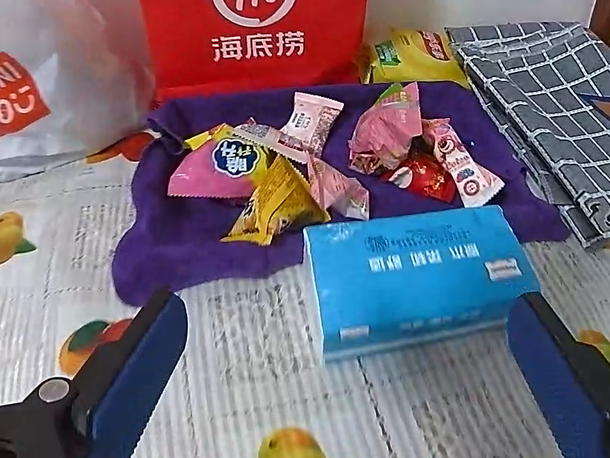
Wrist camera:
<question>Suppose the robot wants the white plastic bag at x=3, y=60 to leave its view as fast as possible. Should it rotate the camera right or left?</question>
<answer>right</answer>
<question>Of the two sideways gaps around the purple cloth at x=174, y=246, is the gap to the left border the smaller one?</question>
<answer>yes</answer>
